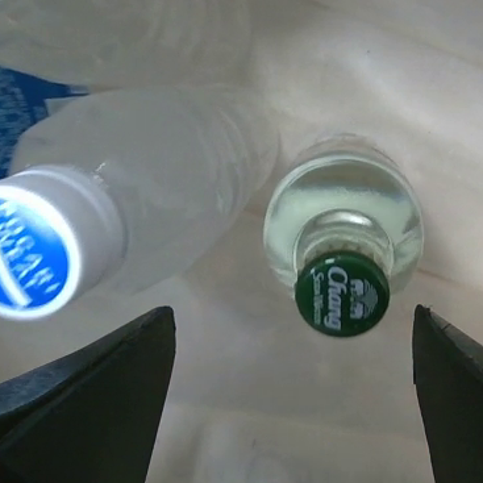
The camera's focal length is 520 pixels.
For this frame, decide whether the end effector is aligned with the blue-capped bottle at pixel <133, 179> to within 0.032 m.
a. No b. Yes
a.
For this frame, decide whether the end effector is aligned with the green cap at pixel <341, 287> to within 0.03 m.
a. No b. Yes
b.
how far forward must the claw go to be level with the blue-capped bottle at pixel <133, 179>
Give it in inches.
0.8 in.
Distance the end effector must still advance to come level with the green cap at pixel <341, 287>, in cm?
0.5 cm.
